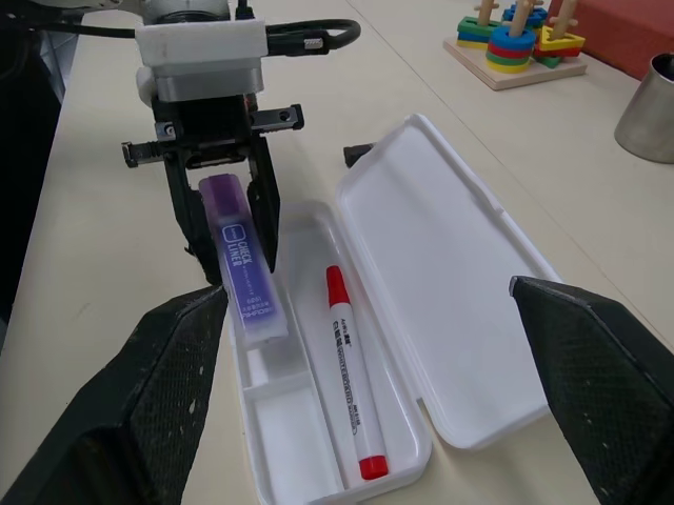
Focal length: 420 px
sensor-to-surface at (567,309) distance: 7.9 centimetres
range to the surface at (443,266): 23.7 centimetres
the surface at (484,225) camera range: 21.5 centimetres
